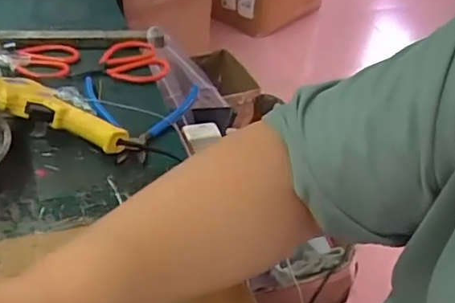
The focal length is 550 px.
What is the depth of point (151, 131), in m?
0.59
